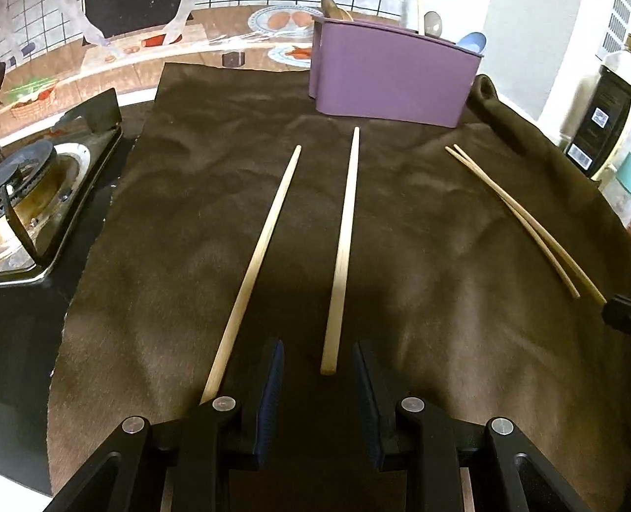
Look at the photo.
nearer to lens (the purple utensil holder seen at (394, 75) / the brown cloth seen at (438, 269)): The brown cloth
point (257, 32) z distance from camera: 34.1 cm
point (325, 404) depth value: 11.8 cm
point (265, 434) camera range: 7.1 cm
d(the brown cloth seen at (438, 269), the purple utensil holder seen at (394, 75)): 21.3 cm
